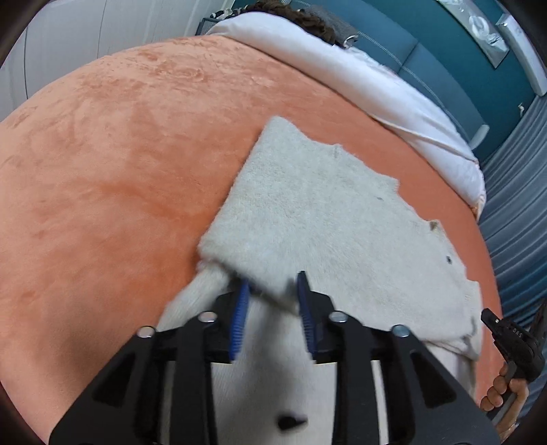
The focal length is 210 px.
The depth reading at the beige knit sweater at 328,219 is 18.0 centimeters.
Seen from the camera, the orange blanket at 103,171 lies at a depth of 12.5 centimeters.
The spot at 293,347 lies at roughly 11.8 centimeters from the camera.
